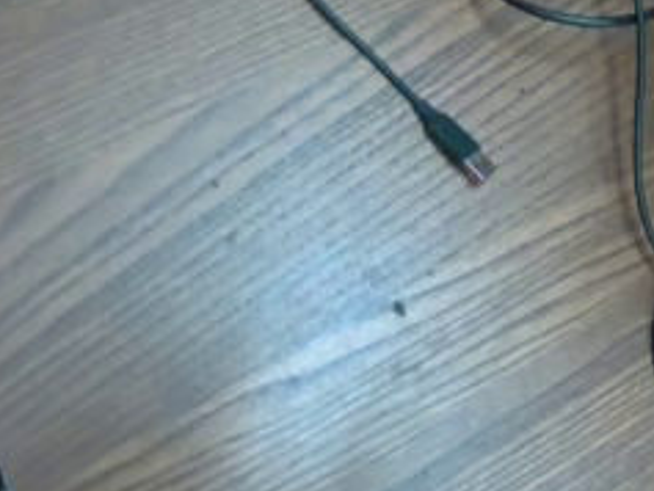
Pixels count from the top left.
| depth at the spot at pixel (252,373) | 0.404 m |
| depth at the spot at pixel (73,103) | 0.419 m |
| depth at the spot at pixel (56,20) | 0.426 m |
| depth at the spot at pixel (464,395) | 0.410 m |
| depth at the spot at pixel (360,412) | 0.405 m |
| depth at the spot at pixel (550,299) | 0.421 m |
